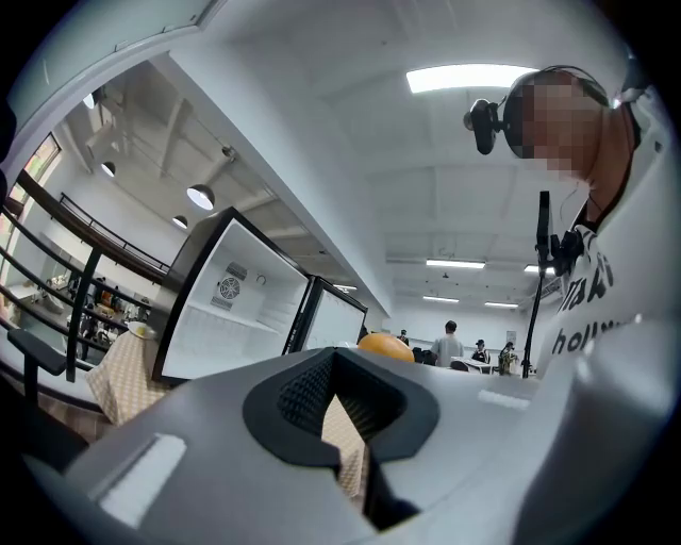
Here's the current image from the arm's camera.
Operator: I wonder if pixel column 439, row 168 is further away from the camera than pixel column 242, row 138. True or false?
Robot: True.
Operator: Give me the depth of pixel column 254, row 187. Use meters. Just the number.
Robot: 3.13
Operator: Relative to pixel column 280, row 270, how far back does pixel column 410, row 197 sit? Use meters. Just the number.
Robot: 2.23
